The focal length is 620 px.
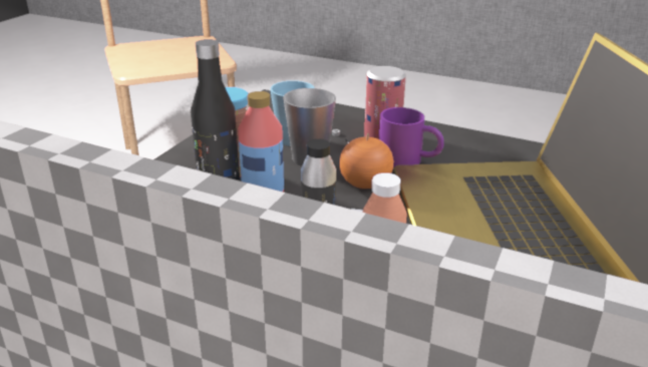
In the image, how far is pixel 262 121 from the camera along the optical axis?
33.09 inches

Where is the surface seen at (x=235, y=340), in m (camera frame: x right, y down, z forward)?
(-0.038, 0.068, 0.272)

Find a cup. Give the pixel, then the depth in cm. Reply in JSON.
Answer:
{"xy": [308, 118], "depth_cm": 94.9}

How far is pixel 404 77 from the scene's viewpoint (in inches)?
40.52

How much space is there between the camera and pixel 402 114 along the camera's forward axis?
1.026m

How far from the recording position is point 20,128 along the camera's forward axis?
0.298 metres

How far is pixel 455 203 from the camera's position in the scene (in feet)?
2.905

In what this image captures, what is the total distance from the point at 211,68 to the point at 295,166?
0.814 feet

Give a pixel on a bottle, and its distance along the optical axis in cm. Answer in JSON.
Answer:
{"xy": [261, 144], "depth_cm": 84.6}

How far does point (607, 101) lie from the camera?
83.9 cm

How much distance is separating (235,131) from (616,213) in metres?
0.515

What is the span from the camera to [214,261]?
0.254 m

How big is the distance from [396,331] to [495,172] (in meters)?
0.777

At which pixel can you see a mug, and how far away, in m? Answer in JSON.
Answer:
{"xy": [406, 135], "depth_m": 0.970}

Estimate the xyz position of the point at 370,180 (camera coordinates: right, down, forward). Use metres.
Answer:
(0.068, -0.004, 0.908)

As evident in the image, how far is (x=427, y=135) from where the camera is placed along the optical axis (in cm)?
110.7

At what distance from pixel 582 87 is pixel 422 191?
283 millimetres
